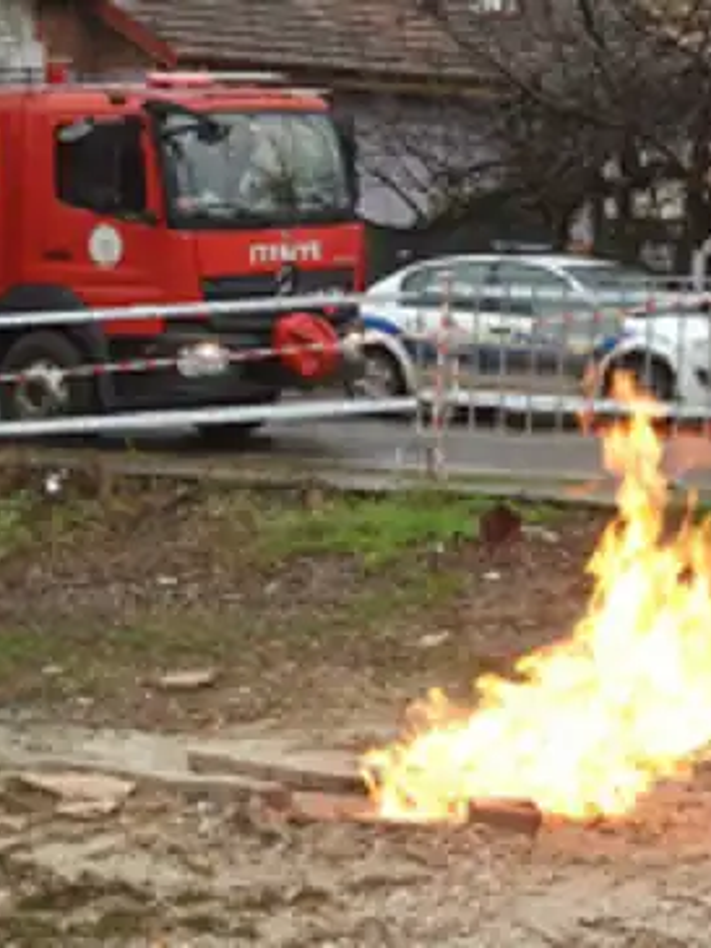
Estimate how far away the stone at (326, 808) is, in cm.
1176.6
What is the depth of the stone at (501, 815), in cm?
1128.9
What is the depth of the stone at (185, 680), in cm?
1606.2
